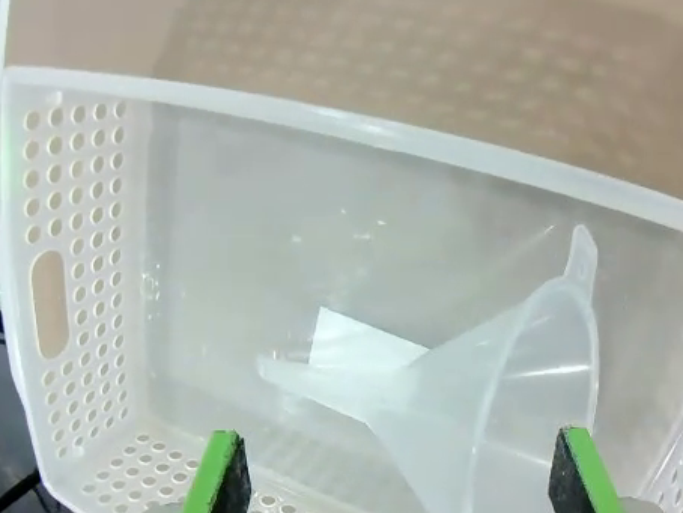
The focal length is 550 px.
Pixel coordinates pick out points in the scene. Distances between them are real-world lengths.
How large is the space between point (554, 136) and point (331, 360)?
0.135 meters

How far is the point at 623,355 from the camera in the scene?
0.188m

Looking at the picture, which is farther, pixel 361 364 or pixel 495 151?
pixel 361 364

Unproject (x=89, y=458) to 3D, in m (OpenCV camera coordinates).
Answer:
(-0.138, 0.105, 0.259)

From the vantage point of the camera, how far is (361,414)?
23.9 cm

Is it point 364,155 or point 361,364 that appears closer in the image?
point 364,155

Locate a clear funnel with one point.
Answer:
(497, 400)

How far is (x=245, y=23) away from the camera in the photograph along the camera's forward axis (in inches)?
8.48

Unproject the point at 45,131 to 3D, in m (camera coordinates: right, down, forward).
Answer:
(-0.117, -0.051, 0.191)

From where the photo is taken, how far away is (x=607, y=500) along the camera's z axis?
0.319 ft

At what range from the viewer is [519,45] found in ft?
0.576

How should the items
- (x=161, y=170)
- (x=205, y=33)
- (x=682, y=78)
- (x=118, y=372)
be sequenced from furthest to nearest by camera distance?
(x=118, y=372) → (x=161, y=170) → (x=205, y=33) → (x=682, y=78)

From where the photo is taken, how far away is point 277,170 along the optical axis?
0.228 metres

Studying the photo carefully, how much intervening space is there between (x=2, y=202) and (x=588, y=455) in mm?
222

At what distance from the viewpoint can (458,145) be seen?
12.1 cm

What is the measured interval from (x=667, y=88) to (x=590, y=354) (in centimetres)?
10.2

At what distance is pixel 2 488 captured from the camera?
2197mm

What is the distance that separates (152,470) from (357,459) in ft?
0.368
